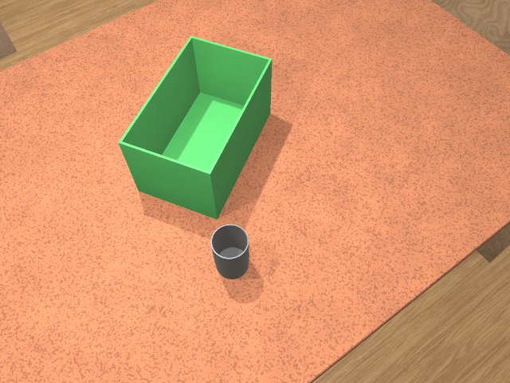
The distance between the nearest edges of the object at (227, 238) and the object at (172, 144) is 6.2 cm.
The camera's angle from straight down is 31°.
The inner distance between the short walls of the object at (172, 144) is 26.5 cm.
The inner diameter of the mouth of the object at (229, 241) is 5.7 cm.
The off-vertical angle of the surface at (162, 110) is 0°.
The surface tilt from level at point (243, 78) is 90°.
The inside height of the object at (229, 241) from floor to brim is 8.4 cm.
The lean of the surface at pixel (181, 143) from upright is 90°.
